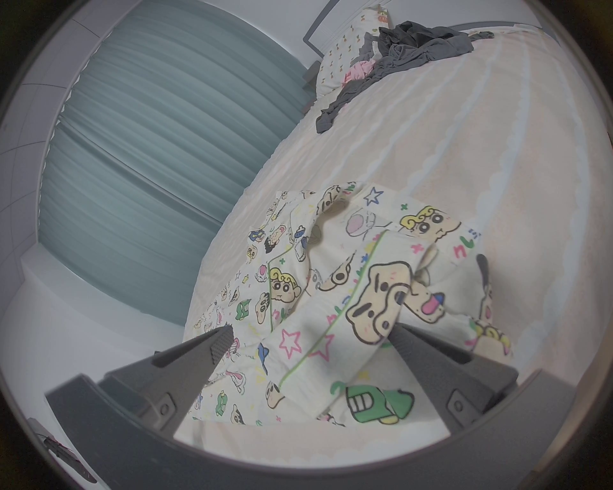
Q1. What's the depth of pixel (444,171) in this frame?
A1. Looking through the camera, pixel (444,171) is about 0.123 metres away.

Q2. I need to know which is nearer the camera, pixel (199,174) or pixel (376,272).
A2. Of the two, pixel (199,174) and pixel (376,272), the one nearest the camera is pixel (376,272).

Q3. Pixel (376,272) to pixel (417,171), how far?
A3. Taking depth into account, pixel (376,272) and pixel (417,171) are 0.128 metres apart.

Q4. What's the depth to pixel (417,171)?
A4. In camera coordinates, pixel (417,171) has a depth of 0.149 metres.

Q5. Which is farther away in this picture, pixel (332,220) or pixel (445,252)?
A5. As for pixel (332,220) and pixel (445,252), the farther away is pixel (332,220).

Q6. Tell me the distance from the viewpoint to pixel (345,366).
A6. Pixel (345,366) appears at a camera distance of 0.094 metres.

